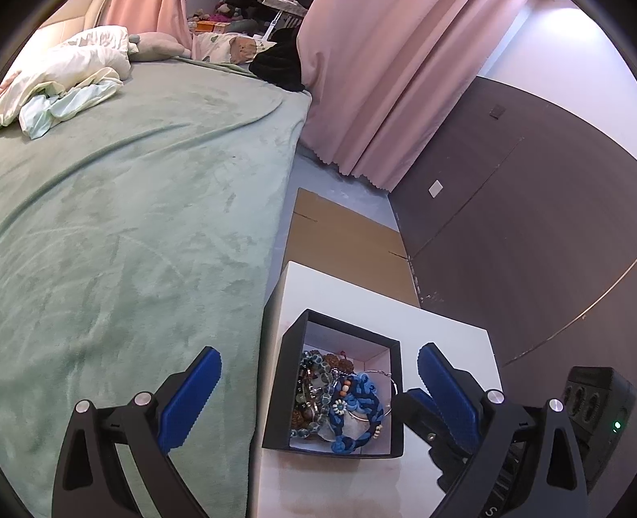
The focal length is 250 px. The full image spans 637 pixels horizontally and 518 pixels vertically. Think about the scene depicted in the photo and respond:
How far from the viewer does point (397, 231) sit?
151.2 cm

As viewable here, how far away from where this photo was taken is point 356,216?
1.389 m

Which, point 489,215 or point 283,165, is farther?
point 489,215

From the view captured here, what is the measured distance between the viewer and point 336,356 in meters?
0.247

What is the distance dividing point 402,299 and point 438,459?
1066mm

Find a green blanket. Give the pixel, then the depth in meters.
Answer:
[130,224], 0.235 meters

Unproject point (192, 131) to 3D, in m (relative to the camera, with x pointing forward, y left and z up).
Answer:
(0.426, 0.261, 0.271)

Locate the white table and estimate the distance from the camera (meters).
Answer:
[441,333], 0.365 meters

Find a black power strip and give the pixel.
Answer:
(599,406)

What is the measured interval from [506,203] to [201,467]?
1.163 m

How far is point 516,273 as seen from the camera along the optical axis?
2.242 feet

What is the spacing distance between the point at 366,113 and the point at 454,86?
1.971 feet

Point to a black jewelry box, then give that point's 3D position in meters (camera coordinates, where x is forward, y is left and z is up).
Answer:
(279, 385), at (0.181, 0.032, -0.101)

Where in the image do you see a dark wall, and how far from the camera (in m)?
(523, 207), 0.710 m

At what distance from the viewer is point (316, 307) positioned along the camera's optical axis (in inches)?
11.39

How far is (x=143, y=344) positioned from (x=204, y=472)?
0.121 metres

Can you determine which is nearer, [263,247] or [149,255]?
[149,255]

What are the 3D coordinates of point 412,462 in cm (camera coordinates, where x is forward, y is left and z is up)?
(19.7, -10.7, -22.9)

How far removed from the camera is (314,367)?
0.678ft

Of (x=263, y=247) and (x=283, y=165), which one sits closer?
(x=263, y=247)

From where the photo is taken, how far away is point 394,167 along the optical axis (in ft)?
5.048

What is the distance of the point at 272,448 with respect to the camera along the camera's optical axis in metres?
0.141
